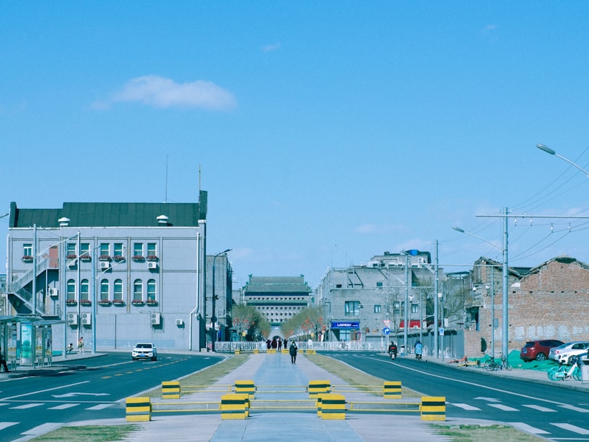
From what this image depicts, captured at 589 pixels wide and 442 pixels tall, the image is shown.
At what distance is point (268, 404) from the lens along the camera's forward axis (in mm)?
24939

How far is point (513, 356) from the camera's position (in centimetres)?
7614

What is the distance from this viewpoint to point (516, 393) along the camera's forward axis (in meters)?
35.3

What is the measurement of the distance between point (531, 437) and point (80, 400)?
1617 centimetres

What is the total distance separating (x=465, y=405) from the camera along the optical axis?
28.0 m

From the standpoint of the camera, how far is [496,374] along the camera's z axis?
52184 mm

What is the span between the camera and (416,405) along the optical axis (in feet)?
82.9

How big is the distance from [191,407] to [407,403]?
220 inches

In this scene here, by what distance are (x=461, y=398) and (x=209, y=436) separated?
51.7 feet

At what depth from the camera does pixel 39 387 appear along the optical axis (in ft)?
123

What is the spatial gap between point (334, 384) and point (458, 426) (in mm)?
16211

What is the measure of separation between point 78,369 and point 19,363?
330 cm

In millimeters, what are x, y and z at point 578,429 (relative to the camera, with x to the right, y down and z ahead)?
(6074, 4457, 20850)

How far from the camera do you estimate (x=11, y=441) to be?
55.6 feet

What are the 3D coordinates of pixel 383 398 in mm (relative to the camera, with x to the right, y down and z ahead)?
(2572, 5136, 28125)

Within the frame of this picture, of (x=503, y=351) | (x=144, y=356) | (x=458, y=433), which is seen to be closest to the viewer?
(x=458, y=433)

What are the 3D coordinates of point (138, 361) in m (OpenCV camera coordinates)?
(-11.75, 10.53, 72.79)

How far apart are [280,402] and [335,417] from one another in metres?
4.55

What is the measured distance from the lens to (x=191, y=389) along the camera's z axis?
1305 inches

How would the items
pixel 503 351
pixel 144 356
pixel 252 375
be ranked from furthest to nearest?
1. pixel 144 356
2. pixel 503 351
3. pixel 252 375

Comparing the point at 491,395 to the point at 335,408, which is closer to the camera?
the point at 335,408

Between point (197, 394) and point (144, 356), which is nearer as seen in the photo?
point (197, 394)

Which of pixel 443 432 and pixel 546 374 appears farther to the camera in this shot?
pixel 546 374
